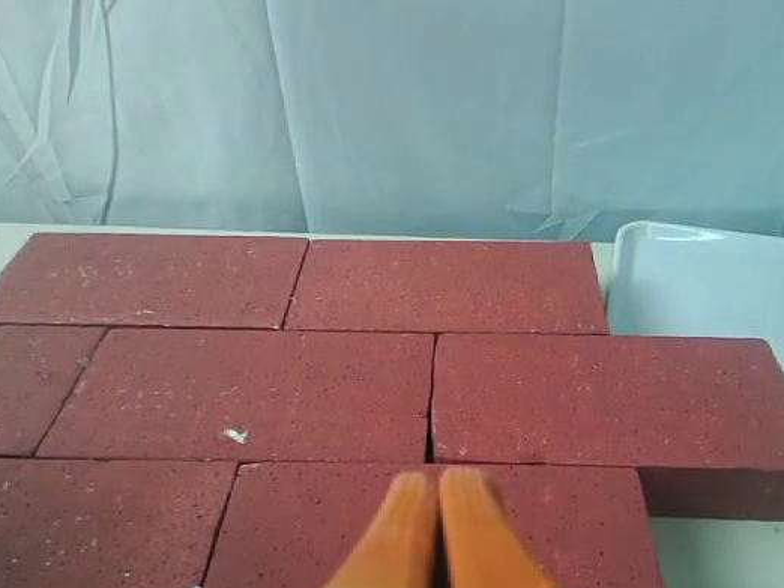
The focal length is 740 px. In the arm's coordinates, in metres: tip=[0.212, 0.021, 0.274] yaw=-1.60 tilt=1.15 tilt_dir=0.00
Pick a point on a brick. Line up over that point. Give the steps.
Brick: at (568, 557)
Going straight down, the gripper lands: below the picture
Offset right in the picture ~ 0.060 m
Offset up in the picture ~ 0.134 m
Picture right, in the arm's axes = (cos(yaw), sin(yaw)) = (cos(-1.60), sin(-1.60)) = (-0.029, -1.000)
Picture up, in the arm's axes = (-sin(yaw), cos(yaw)) = (1.000, -0.029)
Move = offset right * picture right + offset up * picture up = 0.060 * (-0.029, -1.000) + 0.134 * (1.000, -0.029) = (0.132, -0.064) m
New position = tip + move = (0.212, 0.021) + (0.132, -0.064) = (0.344, -0.043) m
Distance to move = sqrt(0.132**2 + (-0.064)**2) = 0.147 m
Lined up already (within 0.02 m)? 0.147 >= 0.02, so no
